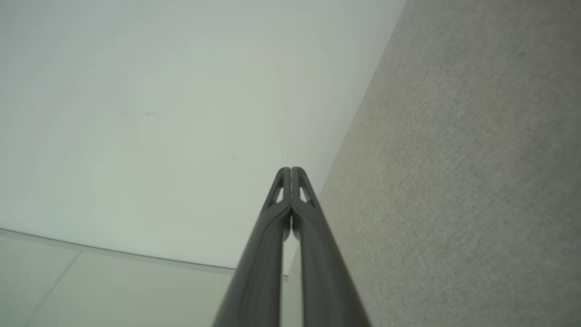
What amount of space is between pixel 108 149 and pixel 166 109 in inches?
9.38

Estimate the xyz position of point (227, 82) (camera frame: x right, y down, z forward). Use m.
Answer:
(-0.158, -0.200, 0.568)

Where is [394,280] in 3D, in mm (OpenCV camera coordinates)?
(99, 113, 204)

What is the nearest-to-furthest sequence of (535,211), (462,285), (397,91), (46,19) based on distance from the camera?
(535,211) → (462,285) → (397,91) → (46,19)

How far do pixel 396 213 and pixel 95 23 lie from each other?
0.698 m

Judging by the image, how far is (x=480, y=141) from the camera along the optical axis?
0.148 metres

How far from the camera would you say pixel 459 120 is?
16.7 cm

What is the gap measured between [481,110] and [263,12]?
1.579ft

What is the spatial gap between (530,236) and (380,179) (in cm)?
14.6

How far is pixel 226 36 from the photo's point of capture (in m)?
0.512

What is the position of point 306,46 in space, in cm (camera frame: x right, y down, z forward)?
(4.1, -26.8, 51.8)

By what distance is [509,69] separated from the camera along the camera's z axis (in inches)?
5.36

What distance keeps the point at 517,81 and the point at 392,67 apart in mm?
166

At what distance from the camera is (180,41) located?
0.511 meters

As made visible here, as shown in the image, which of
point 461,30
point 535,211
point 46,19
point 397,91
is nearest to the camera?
point 535,211

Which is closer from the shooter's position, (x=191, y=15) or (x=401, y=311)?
(x=401, y=311)

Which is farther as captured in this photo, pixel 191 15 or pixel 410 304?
pixel 191 15

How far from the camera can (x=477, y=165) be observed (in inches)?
5.80

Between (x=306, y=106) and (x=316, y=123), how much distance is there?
59 millimetres

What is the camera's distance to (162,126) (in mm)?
601

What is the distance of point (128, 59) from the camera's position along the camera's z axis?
519 millimetres

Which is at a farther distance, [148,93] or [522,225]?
[148,93]

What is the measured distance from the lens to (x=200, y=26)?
501 mm
